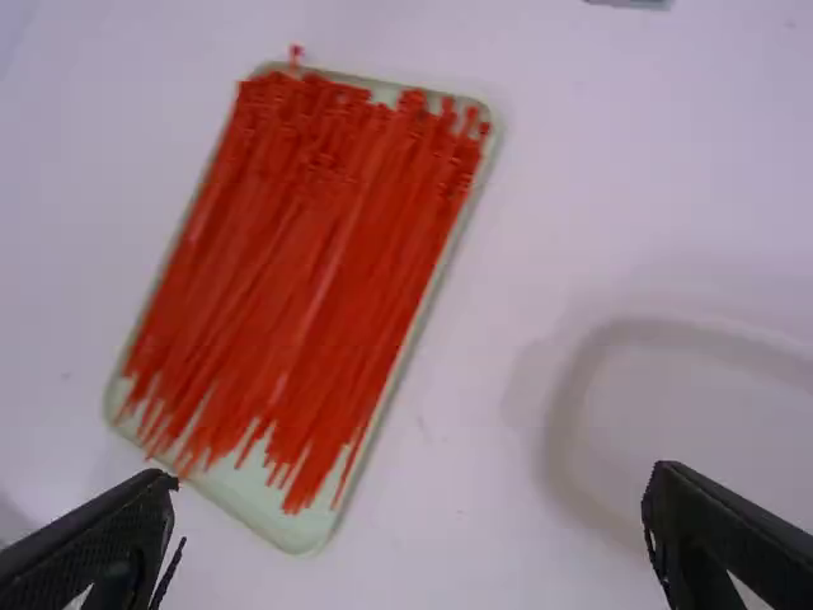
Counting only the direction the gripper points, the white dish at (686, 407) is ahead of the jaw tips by 177 mm.
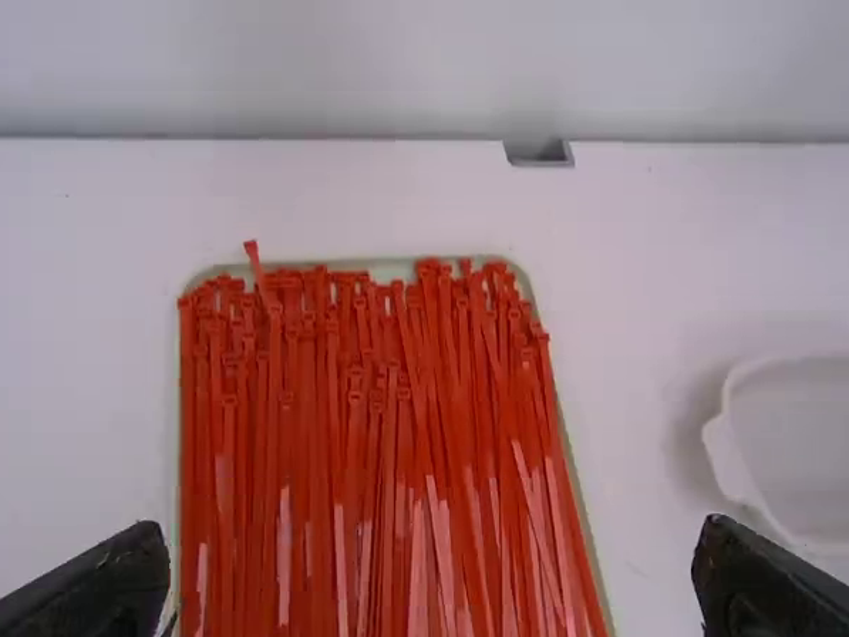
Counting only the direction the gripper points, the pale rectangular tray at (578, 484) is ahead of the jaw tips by 235 mm.
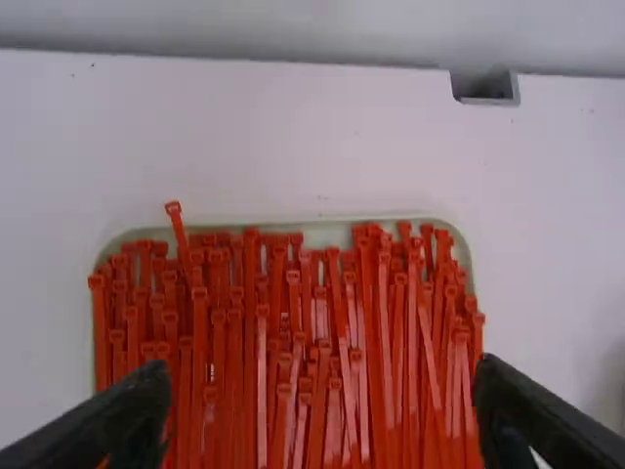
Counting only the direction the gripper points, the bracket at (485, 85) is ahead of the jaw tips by 311 mm.
